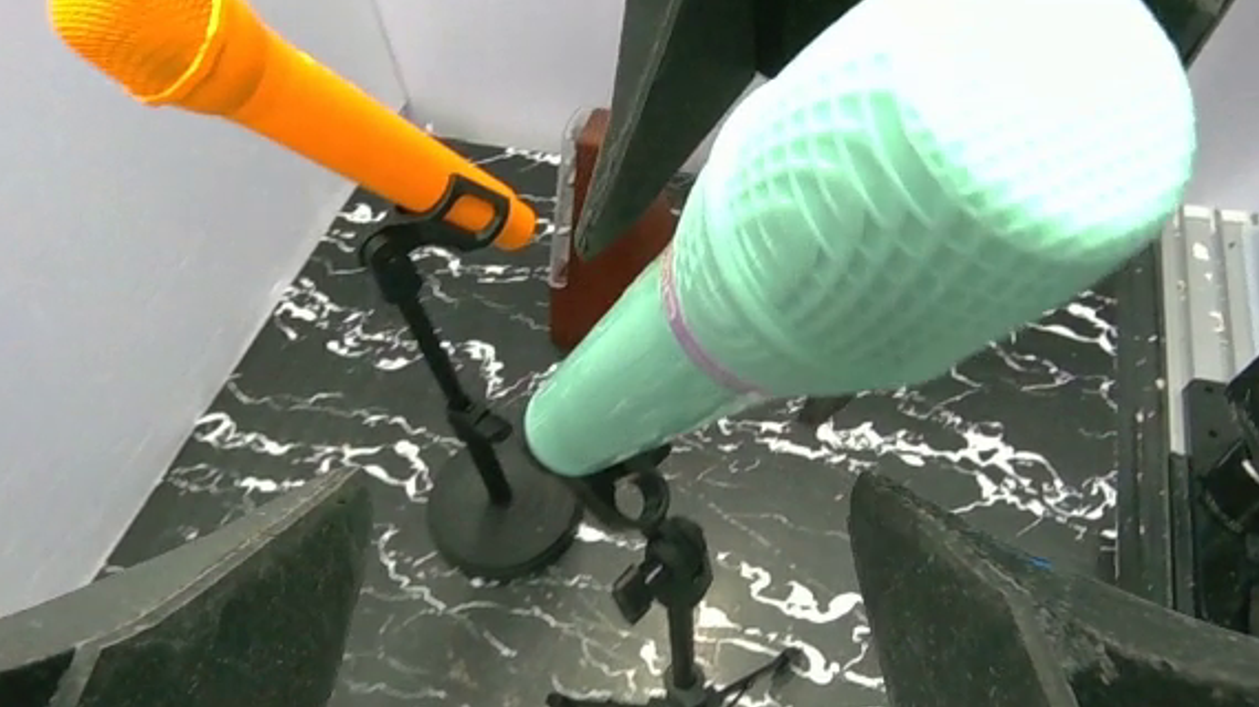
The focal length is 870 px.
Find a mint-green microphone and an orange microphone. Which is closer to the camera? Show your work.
Mint-green microphone: at (977, 142), depth: about 8.1 cm
Orange microphone: at (142, 9), depth: about 26.0 cm
Compare the depths: 8.1 < 26.0
Answer: mint-green microphone
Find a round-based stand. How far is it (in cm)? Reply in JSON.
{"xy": [487, 540], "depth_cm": 61.2}
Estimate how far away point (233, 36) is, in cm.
28.0
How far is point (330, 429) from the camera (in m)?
0.700
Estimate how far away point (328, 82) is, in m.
0.326
